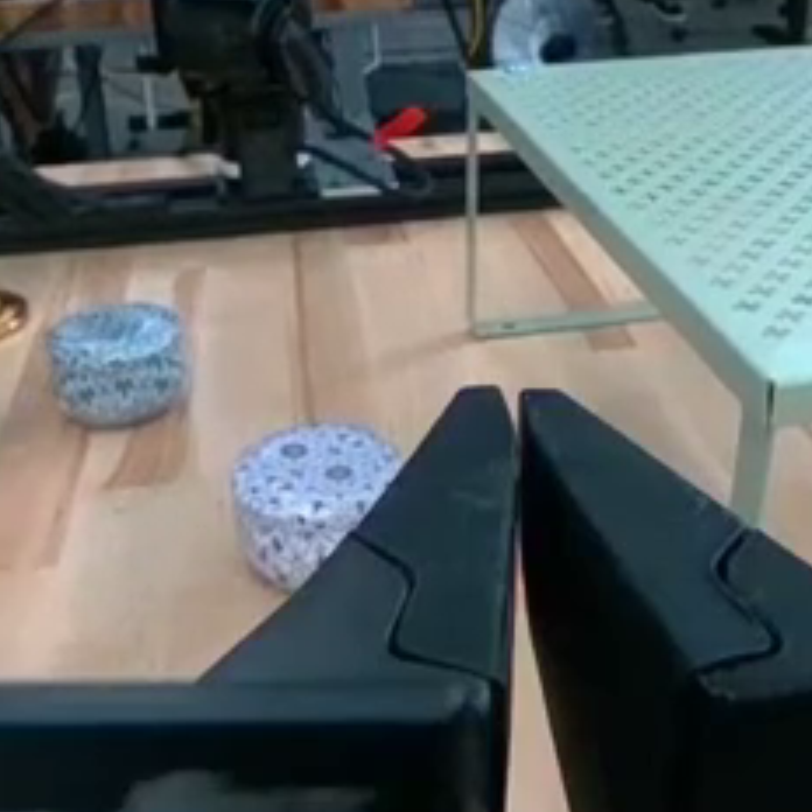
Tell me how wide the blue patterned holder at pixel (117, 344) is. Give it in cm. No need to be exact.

6 cm.

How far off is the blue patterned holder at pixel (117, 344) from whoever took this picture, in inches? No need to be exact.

20 in.

